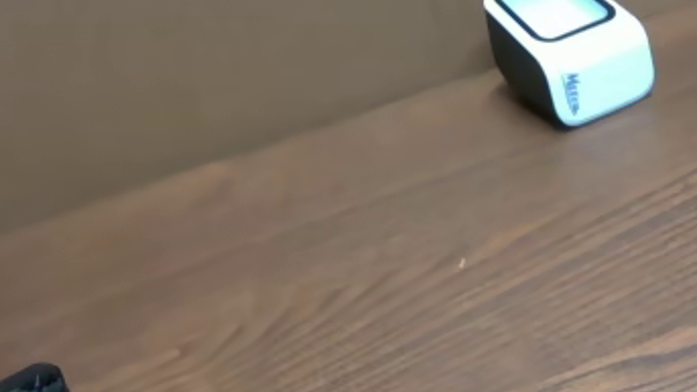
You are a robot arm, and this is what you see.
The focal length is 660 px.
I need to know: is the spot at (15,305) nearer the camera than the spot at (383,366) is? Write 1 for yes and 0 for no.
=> 0
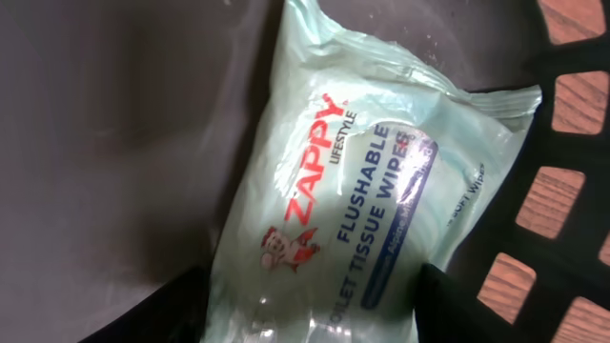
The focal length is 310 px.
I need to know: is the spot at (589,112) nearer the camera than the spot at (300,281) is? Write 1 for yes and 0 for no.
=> 0
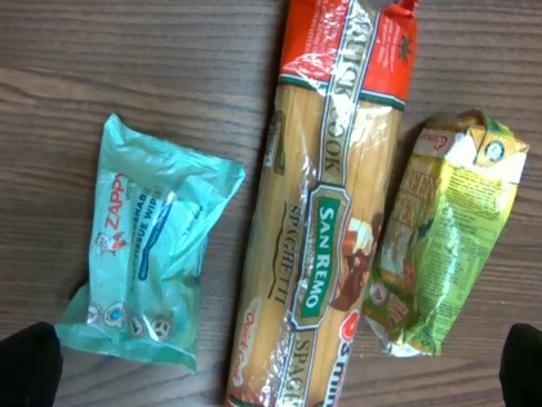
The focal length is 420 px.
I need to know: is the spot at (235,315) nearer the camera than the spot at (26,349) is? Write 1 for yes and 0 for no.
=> 0
